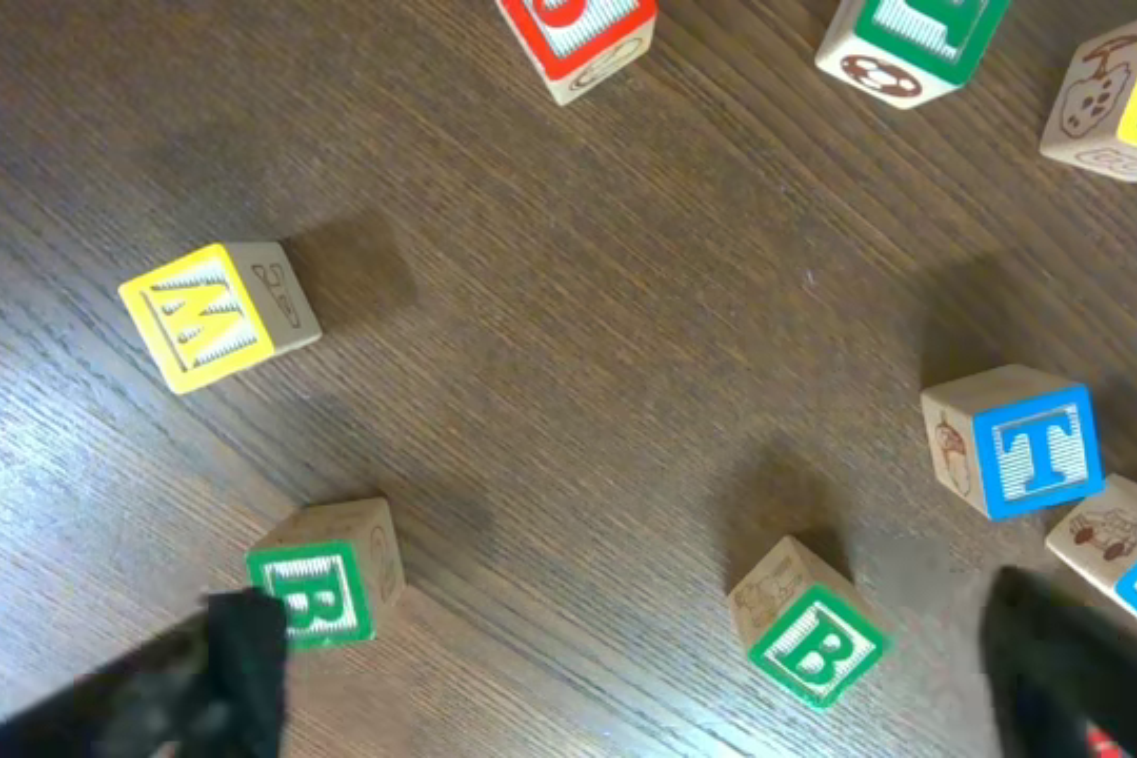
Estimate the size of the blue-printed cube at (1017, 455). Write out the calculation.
True size: about 4.1 cm
Edge pixels: (995, 368), (1031, 509)
Size in the image = sqrt((1031 - 995)^2 + (509 - 368)^2) = 146 px
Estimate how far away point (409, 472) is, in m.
0.210
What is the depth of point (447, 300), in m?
0.200
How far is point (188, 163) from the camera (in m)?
0.192
